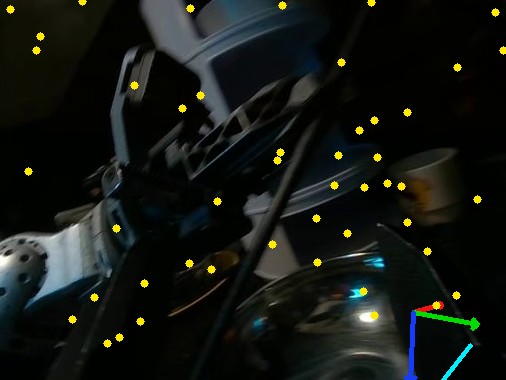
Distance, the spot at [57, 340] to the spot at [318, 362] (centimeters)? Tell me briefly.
I'd say 17.5 centimeters.

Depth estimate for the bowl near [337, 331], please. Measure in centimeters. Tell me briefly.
It's roughly 27.0 centimeters from the lens.

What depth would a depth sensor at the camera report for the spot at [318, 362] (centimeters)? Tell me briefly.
It's 25.5 centimeters away.

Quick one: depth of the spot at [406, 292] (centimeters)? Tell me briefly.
Maybe 8.9 centimeters.

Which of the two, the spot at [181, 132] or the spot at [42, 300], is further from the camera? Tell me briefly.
The spot at [42, 300] is further.

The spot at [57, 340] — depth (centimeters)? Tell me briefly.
I'd estimate 22.4 centimeters.

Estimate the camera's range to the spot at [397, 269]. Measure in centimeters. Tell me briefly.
The spot at [397, 269] sits about 9.3 centimeters away.

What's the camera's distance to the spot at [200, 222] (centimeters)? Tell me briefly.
Estimated at 16.3 centimeters.

